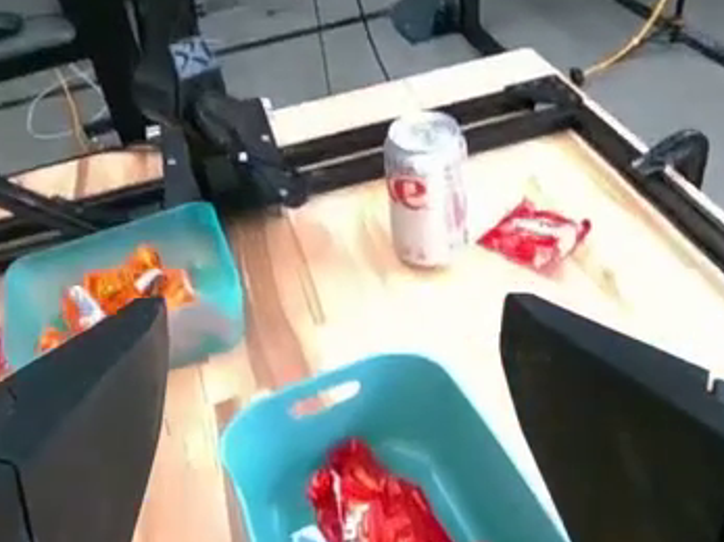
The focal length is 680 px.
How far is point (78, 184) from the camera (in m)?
0.787
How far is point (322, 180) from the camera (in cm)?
69.5
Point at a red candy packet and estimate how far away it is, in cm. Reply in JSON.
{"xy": [533, 236], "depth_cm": 58.2}
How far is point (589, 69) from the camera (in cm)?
239.6
